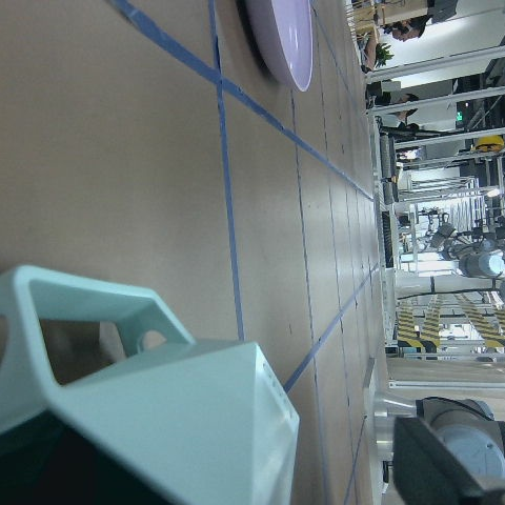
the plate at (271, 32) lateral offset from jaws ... Right by 37 millimeters.
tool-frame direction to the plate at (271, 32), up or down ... Up.
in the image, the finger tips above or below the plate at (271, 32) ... Below.
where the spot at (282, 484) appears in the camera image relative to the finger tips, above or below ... Below.
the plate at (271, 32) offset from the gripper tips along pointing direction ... 236 millimeters.
